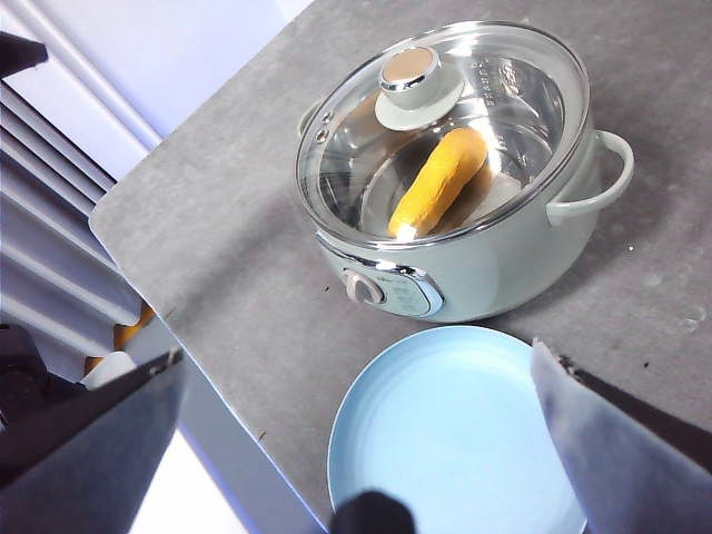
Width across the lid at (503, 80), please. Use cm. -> My estimate is 24.0 centimetres.
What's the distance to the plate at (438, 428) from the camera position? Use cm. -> Close to 40.4 centimetres.
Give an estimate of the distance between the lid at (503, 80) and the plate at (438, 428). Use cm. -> Roughly 29.9 centimetres.
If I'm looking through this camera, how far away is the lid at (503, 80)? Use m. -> 0.435 metres.
